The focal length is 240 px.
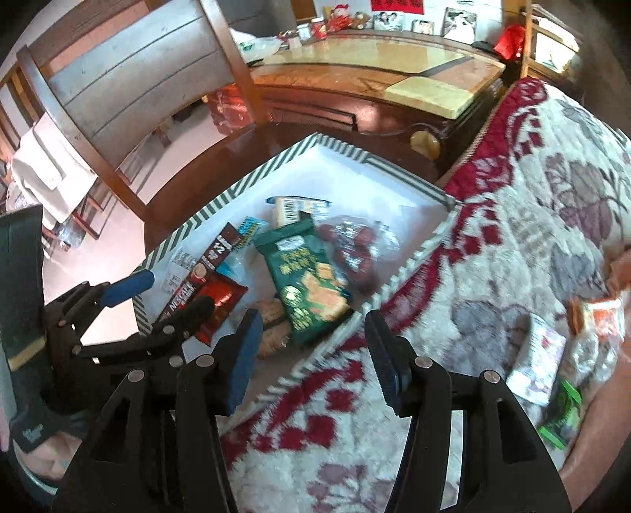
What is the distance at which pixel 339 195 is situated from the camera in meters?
0.28

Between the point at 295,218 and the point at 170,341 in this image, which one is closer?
the point at 170,341

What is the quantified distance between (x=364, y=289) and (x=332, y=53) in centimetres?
95.3

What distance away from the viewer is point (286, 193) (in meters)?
0.30

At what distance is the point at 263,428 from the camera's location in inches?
6.92

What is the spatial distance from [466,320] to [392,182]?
0.554 feet

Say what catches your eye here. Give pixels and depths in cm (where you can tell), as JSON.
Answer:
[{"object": "red-and-cream flowered blanket", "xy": [513, 197], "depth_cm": 23.9}, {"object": "wooden chair", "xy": [118, 79]}, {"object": "green cracker pack", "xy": [308, 276], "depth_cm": 18.4}, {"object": "Nescafe stick", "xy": [197, 276], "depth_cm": 22.5}]

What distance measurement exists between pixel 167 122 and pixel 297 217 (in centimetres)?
246.8

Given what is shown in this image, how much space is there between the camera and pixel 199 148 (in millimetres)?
1388

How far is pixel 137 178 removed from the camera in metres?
1.45

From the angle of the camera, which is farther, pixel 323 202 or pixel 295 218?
pixel 323 202

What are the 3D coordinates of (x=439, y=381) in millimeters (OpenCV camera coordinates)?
(41, 40, 64)

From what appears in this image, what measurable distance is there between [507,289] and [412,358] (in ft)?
0.64

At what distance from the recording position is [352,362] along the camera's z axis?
0.648ft

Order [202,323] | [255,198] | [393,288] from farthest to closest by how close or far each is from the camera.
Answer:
1. [255,198]
2. [393,288]
3. [202,323]

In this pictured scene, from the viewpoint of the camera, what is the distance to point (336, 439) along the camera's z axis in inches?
6.37

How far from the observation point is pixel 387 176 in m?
0.26

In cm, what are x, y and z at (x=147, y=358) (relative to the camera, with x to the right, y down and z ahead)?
(-8.5, 5.2, 9.6)
